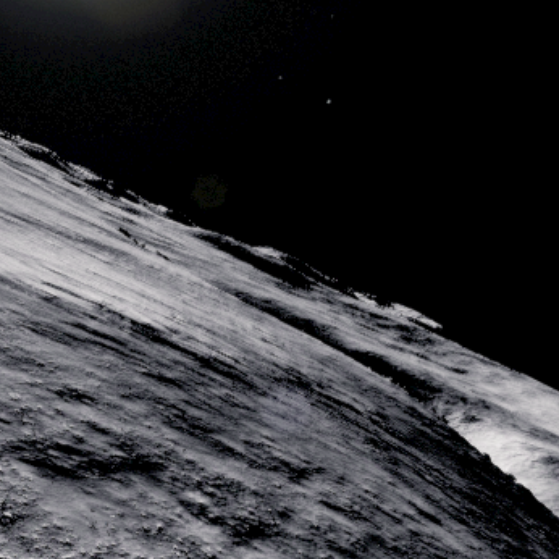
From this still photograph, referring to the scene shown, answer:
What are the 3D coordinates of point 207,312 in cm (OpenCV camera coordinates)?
(-419, 197, 2919)

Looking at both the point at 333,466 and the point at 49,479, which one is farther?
the point at 333,466

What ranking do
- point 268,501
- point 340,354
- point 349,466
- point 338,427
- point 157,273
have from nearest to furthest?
point 268,501, point 349,466, point 338,427, point 157,273, point 340,354

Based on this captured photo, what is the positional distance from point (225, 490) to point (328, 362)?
25643 mm

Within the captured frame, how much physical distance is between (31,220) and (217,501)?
91.1 feet

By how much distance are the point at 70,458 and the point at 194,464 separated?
9.28ft

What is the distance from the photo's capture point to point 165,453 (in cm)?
960

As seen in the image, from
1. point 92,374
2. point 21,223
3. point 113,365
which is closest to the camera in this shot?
point 92,374

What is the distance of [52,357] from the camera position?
10988 millimetres

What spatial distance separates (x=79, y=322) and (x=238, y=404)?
5.26m

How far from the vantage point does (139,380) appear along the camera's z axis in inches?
494

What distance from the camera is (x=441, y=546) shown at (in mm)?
14217

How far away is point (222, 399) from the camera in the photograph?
14.9 metres

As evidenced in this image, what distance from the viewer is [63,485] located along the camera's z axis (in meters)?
6.89

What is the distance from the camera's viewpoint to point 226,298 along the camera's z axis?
43.2m

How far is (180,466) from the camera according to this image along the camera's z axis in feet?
31.0

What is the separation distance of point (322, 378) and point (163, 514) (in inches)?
826

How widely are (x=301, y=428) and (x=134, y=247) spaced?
35293 millimetres

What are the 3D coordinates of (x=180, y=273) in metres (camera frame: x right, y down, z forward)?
(-8.76, -0.37, 44.35)

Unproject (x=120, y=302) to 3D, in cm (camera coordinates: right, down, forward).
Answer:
(-635, 98, 2002)

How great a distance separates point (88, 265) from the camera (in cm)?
2493

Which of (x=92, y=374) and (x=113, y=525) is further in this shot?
(x=92, y=374)

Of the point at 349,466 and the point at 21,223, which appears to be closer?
the point at 349,466
